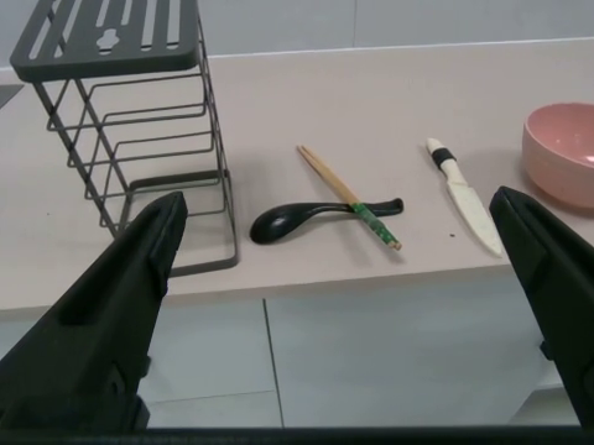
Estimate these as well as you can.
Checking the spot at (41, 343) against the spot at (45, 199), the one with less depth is the spot at (41, 343).
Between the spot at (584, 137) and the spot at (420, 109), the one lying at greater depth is the spot at (420, 109).
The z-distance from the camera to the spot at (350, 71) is 28.7 in.
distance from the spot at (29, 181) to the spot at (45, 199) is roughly 2.1 in
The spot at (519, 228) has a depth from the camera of 4.3 in.
